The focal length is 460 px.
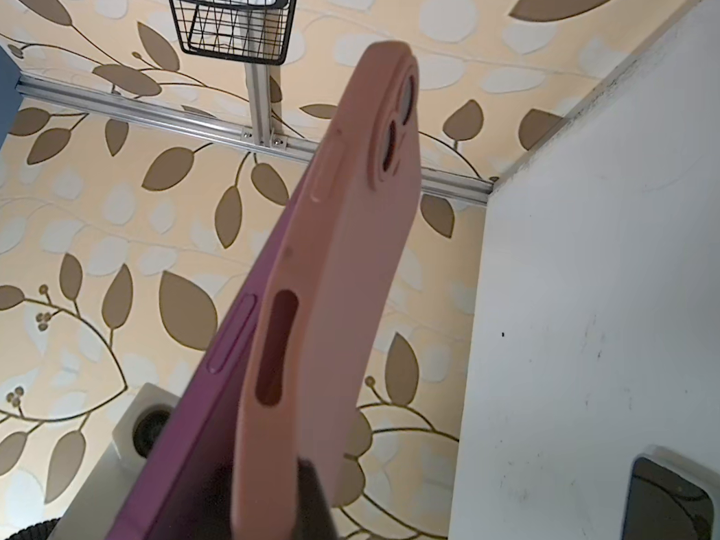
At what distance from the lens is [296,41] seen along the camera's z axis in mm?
601

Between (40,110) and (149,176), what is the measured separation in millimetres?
285

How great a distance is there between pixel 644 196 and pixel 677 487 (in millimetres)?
218

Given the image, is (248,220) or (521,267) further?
(248,220)

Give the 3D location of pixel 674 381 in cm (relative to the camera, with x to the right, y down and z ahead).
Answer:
(21.3, 7.1, 39.3)

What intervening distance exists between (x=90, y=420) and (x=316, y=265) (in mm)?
810

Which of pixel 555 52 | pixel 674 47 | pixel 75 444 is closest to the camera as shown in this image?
pixel 674 47

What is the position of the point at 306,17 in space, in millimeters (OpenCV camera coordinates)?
(-68, -296, 556)

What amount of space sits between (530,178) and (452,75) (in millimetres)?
179

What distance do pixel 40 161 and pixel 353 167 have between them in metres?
0.948

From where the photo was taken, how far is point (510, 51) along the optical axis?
0.568m

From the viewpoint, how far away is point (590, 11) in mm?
501

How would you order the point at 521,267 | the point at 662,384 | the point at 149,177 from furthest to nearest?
the point at 149,177 > the point at 521,267 > the point at 662,384

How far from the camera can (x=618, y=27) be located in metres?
0.516

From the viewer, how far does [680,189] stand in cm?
42.3

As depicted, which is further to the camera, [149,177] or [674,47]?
[149,177]

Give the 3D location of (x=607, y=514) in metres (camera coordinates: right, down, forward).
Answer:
(0.185, 0.177, 0.434)

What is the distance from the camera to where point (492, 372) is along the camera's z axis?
69.1 centimetres

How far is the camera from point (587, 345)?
19.59 inches

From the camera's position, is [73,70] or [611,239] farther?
[73,70]

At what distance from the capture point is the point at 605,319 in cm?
48.0

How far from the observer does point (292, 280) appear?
3.68 inches

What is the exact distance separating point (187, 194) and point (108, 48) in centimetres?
27.5
